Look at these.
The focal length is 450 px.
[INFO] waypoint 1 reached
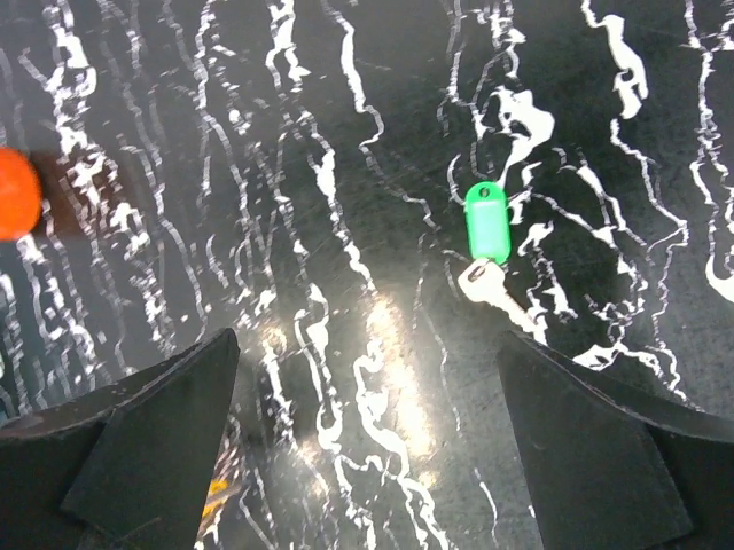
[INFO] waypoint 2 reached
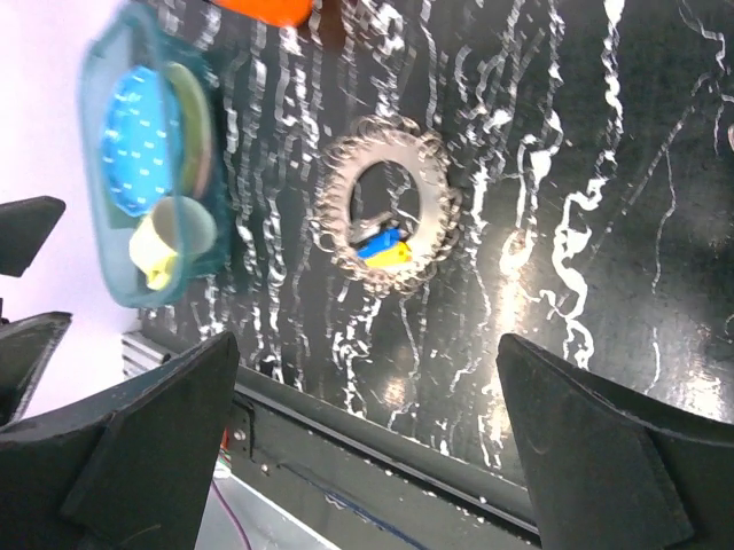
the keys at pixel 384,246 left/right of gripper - right
